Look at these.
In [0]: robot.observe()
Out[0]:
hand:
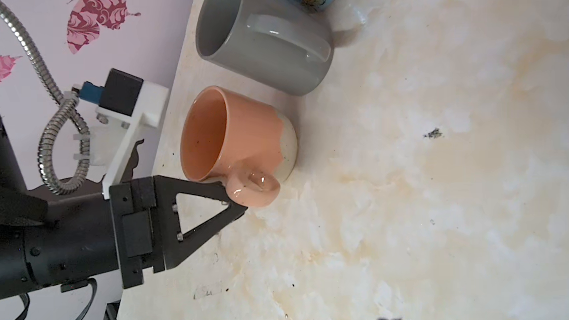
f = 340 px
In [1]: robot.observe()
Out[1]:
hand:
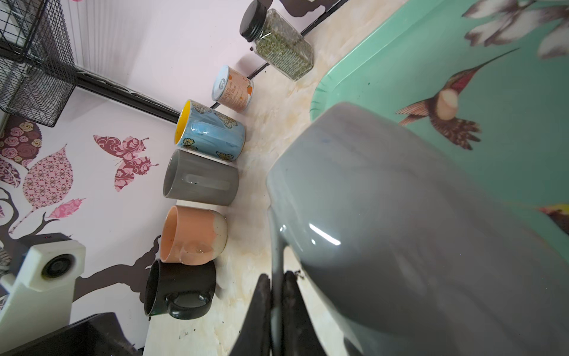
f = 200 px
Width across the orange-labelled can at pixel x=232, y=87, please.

About 8.3 cm across.

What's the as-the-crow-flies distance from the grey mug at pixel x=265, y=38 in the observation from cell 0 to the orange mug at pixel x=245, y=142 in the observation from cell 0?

8.4 cm or so.

